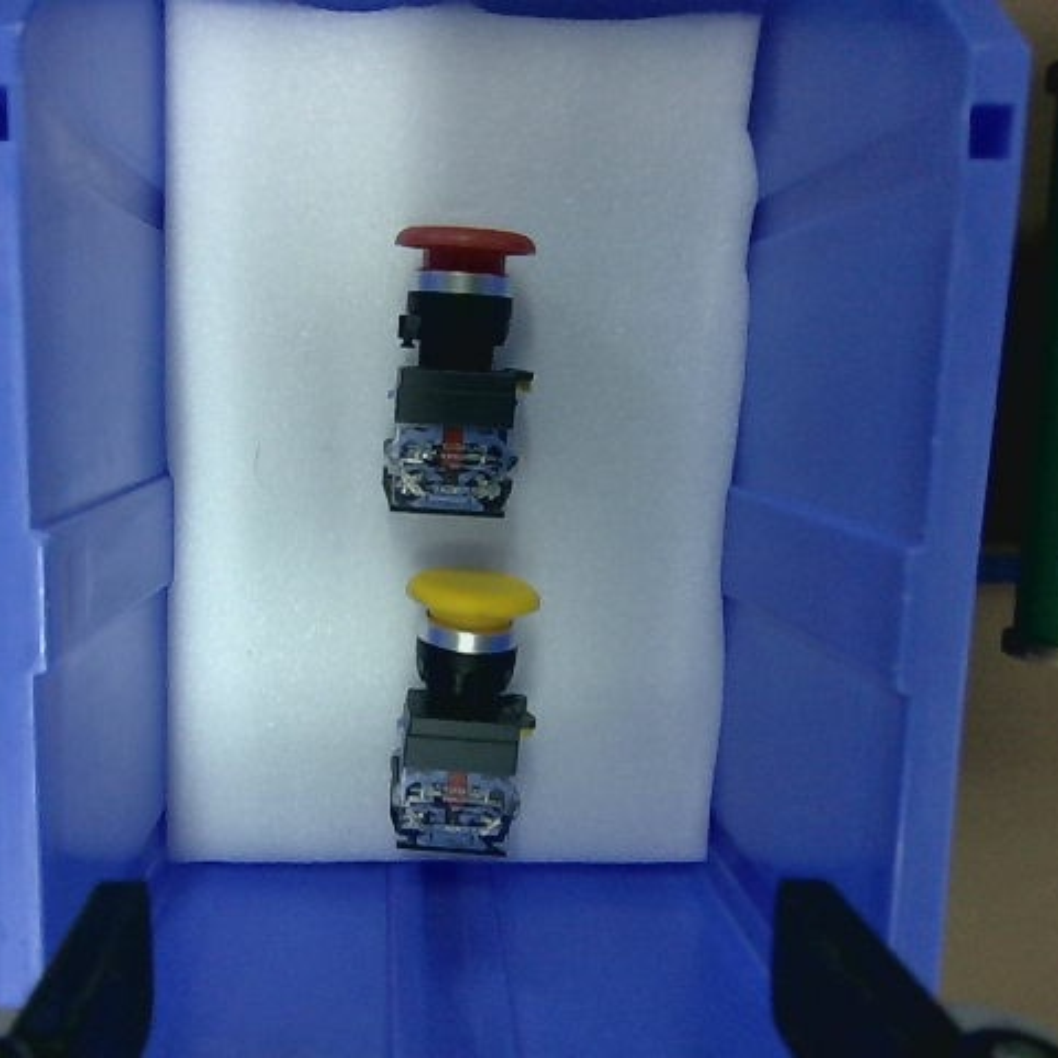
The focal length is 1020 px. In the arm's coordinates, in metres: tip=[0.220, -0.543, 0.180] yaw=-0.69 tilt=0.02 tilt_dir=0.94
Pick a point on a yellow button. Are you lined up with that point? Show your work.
Yellow button: at (463, 706)
Spot straight below the gripper: (439, 692)
Gap right in the image ≈ 0.007 m
Gap up in the image ≈ -0.004 m
Image right, in the arm's axes = (cos(yaw), sin(yaw)) = (cos(-0.69), sin(-0.69)) = (0.771, -0.637)
Image up, in the arm's axes = (-sin(yaw), cos(yaw)) = (0.637, 0.771)
Move = gap right × image right + gap up × image up = 0.007 × (0.771, -0.637) + (-0.004) × (0.637, 0.771) = (0.003, -0.008) m
New position = tip + move = (0.220, -0.543) + (0.003, -0.008) = (0.223, -0.551) m
Distance to move = √(0.003² + (-0.008)²) = 0.009 m
Lined up (within 0.02 m)? 0.009 < 0.02, so yes
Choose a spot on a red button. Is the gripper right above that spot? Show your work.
Red button: at (452, 364)
Spot straight below the gripper: (439, 692)
Gap right in the image ≈ 0.005 m
Gap up in the image ≈ 0.091 m
Image right, in the arm's axes = (cos(yaw), sin(yaw)) = (cos(-0.69), sin(-0.69)) = (0.771, -0.637)
Image up, in the arm's axes = (-sin(yaw), cos(yaw)) = (0.637, 0.771)
Move = gap right × image right + gap up × image up = 0.005 × (0.771, -0.637) + 0.091 × (0.637, 0.771) = (0.062, 0.067) m
New position = tip + move = (0.220, -0.543) + (0.062, 0.067) = (0.282, -0.476) m
Distance to move = √(0.062² + 0.067²) = 0.091 m
Lined up (within 0.02 m)? 0.091 ≥ 0.02, so no
